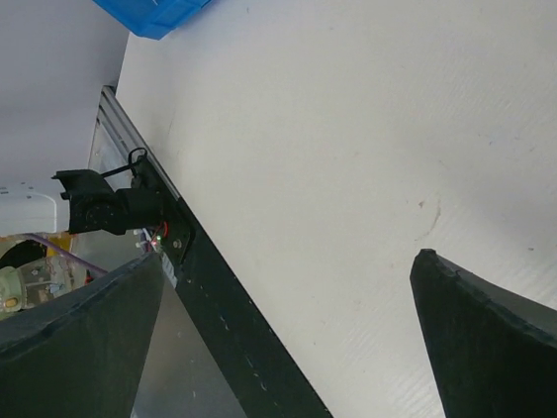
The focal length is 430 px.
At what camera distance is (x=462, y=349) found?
105 mm

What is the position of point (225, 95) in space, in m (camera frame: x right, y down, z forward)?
(-0.066, -0.140, 0.530)

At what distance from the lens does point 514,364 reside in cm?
8.0

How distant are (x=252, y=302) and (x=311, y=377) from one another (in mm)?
115

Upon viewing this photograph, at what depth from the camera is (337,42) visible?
1.295 feet

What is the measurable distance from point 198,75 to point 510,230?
0.434 metres

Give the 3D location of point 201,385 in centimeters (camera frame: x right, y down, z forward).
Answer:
(-11.2, 25.7, 62.5)

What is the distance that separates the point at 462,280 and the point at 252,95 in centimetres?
41.8

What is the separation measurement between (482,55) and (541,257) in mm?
146

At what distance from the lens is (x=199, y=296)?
0.612 meters

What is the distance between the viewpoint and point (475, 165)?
307 mm

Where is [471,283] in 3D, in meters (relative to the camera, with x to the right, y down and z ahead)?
(0.049, 0.019, 0.106)

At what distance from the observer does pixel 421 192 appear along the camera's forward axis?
34.0 centimetres

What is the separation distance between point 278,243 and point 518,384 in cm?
39.8

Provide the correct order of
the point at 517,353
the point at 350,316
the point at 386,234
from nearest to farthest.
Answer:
the point at 517,353 < the point at 386,234 < the point at 350,316

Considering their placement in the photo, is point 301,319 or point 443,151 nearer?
point 443,151

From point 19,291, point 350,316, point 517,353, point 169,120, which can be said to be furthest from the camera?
point 19,291

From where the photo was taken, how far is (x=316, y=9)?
411 millimetres

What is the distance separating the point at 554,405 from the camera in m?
0.068

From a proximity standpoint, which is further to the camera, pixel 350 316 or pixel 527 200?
pixel 350 316

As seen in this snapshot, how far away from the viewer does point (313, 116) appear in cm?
42.3

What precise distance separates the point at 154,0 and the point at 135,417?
28.88 inches

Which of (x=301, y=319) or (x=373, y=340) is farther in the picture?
(x=301, y=319)
